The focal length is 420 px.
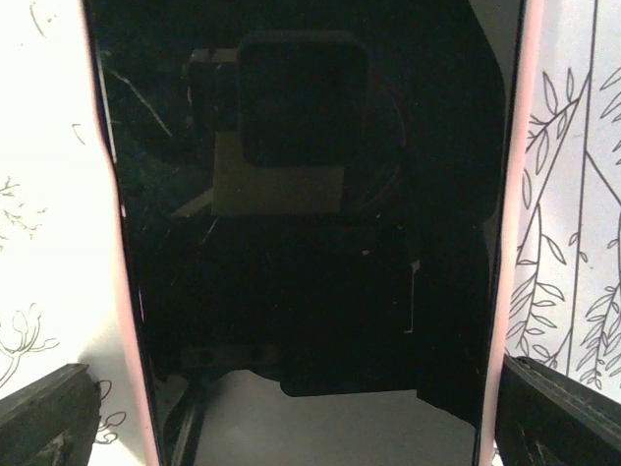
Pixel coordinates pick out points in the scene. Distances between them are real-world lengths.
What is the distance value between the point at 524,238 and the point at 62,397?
0.333 feet

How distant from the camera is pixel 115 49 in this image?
7.5cm

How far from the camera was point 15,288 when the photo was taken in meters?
0.086

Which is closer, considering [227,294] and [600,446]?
[600,446]

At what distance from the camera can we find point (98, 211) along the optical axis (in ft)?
0.273

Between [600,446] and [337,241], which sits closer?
[600,446]

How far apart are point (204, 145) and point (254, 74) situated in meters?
0.016

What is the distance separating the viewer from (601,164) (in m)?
0.091

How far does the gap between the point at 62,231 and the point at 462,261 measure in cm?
8.4

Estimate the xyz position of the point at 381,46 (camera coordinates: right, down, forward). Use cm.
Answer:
(1.3, -3.5, 7.9)

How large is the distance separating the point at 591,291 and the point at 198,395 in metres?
0.094

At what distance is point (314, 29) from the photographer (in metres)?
0.077

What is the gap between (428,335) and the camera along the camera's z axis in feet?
0.319

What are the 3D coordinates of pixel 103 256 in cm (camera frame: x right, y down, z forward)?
(-4.3, 0.5, 8.6)

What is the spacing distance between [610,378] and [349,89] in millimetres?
96

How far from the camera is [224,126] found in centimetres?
8.0

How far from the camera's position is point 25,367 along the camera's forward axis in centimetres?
9.1

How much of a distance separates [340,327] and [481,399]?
4.1 centimetres

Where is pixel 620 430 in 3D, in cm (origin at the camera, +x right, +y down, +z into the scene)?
(4.6, 2.9, 6.4)

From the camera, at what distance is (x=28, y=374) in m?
0.092
